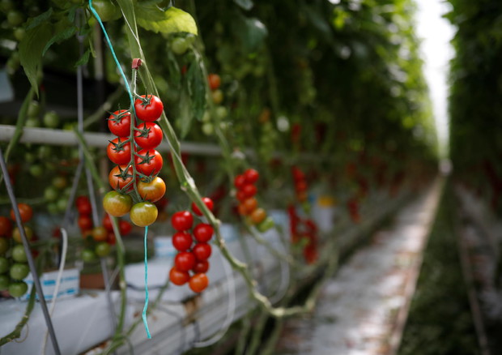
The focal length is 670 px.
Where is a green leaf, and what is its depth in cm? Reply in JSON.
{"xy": [34, 51], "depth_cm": 86.0}
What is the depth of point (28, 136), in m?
1.02
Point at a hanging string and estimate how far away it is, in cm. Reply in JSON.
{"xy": [146, 288], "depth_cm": 75.1}
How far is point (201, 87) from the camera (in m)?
1.08
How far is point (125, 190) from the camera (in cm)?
74.7
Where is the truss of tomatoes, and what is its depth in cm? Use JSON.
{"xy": [138, 158], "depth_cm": 74.4}
